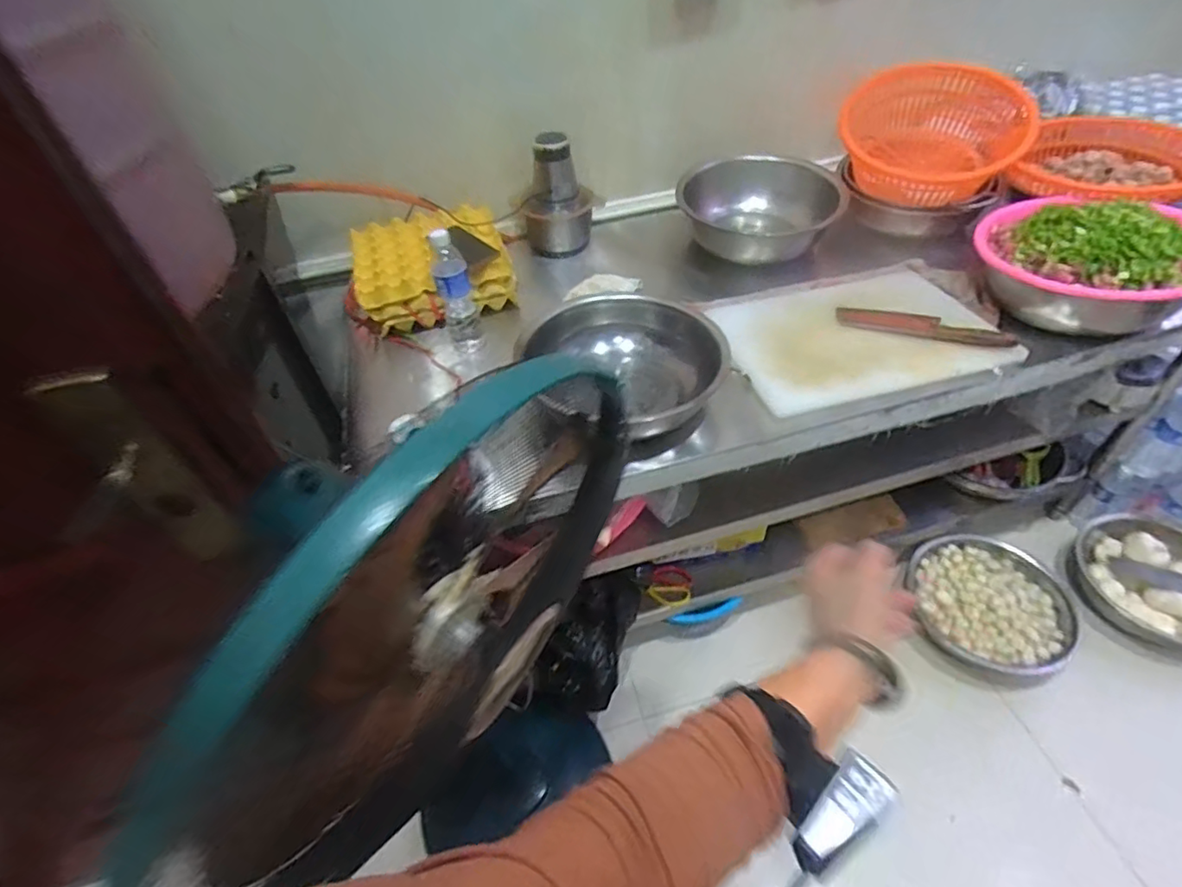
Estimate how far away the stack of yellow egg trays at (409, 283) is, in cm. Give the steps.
Edges: (352, 290), (510, 256)
Actual size ≈ 33.0 cm
Apparent size = sqrt((510 - 352)^2 + (290 - 256)^2) = 162 px
Focal length ≈ 580 px
Distance = focal length * actual size / apparent size = 580 * 33.0 / 162 = 118.1 cm
